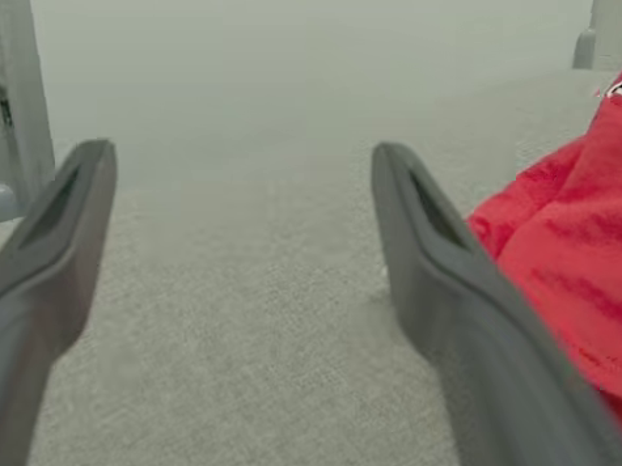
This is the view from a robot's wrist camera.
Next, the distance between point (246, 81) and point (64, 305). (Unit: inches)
Around 28.5 in.
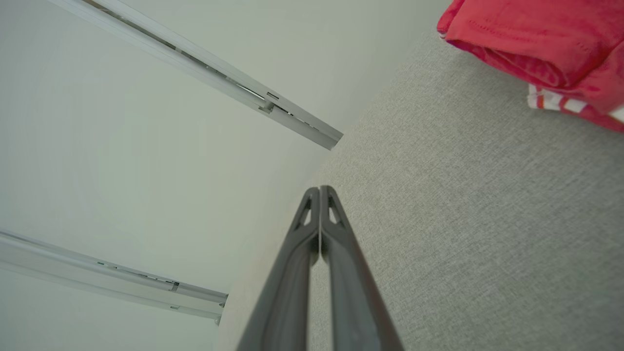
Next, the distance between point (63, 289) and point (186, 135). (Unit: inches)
Around 31.7 in.
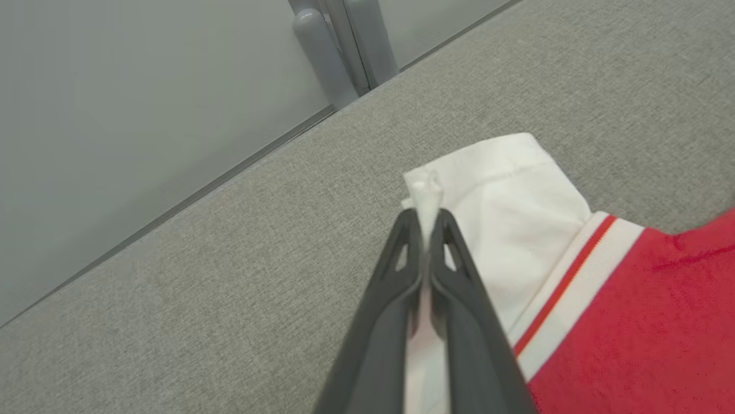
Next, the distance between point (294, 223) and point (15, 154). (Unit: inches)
Around 15.8 in.
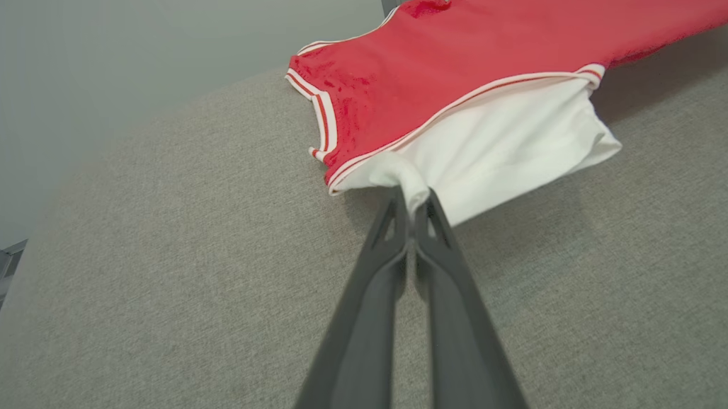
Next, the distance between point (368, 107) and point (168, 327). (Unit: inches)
Around 8.2 in.
